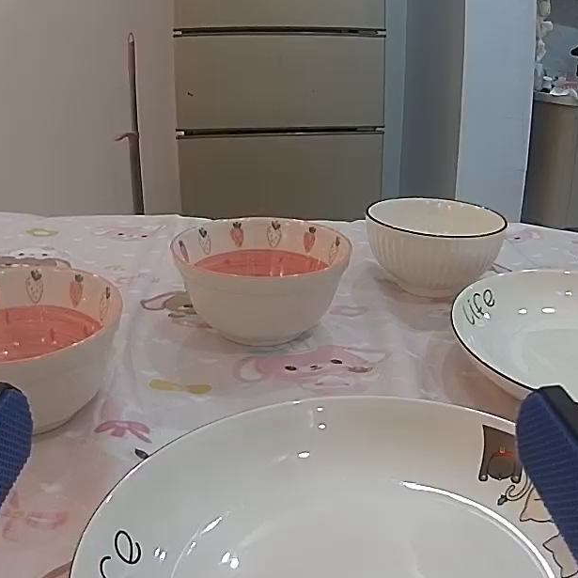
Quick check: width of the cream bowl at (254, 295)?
About 9.4 cm

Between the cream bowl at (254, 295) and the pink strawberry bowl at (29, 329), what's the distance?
About 13.9 cm

